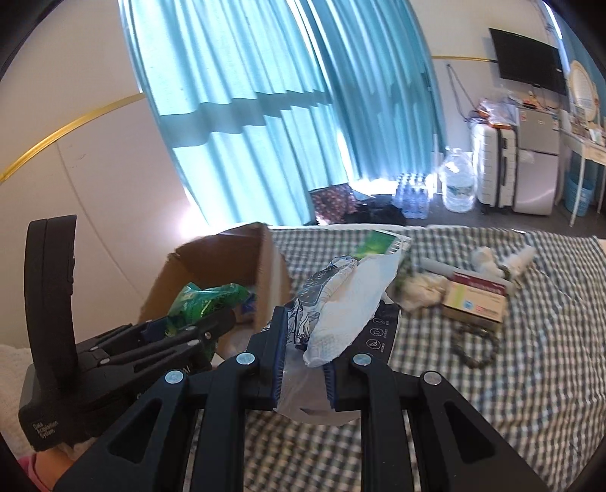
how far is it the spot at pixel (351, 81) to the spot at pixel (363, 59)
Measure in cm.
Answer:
24
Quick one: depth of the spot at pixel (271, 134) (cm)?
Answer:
110
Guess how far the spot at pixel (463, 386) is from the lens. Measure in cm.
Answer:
21
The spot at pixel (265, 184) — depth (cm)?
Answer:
110
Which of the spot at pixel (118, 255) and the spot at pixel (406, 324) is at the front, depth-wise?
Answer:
spot at pixel (406, 324)
